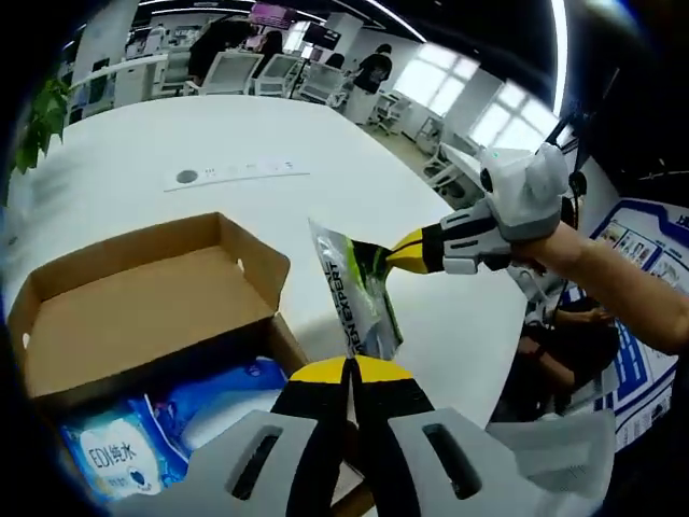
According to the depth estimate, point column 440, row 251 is 20 centimeters from the camera.
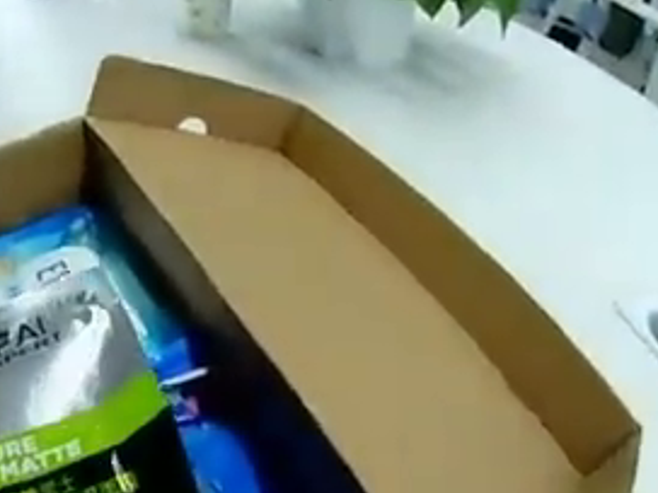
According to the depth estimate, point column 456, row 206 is 39 centimeters from the camera.
